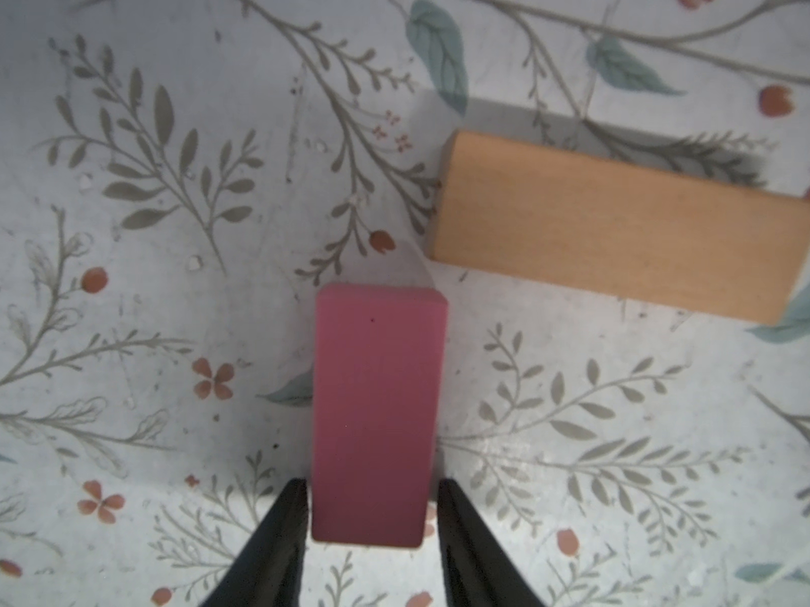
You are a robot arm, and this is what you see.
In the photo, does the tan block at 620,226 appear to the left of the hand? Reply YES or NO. NO.
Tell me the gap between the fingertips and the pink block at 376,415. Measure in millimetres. 32 millimetres from the fingertips.
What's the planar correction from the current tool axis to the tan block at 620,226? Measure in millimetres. The gripper should go 50 millimetres right and 70 millimetres up.
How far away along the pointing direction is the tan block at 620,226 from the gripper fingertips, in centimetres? About 0.5 centimetres, forward only.
